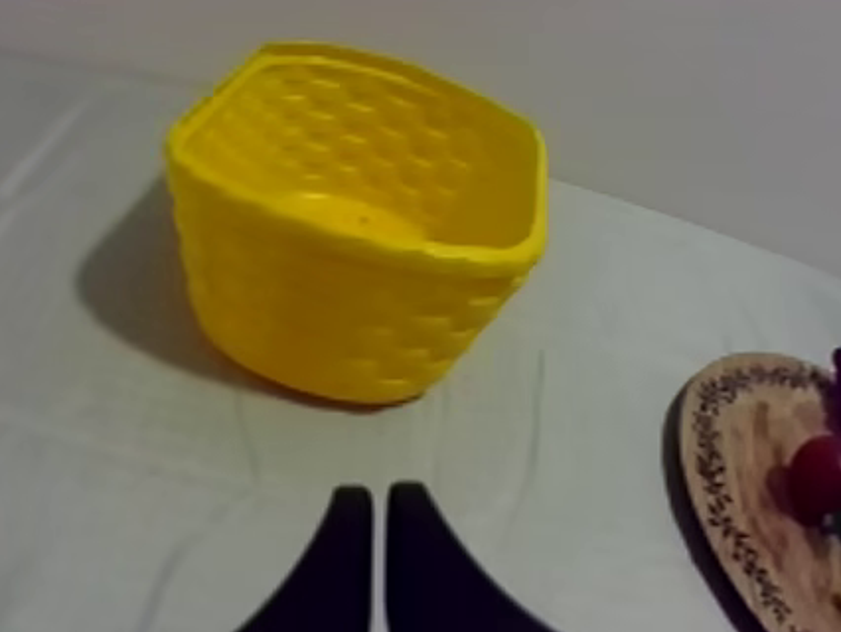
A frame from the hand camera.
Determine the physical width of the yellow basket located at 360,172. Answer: ~176 millimetres
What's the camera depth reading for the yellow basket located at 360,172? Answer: ~546 millimetres
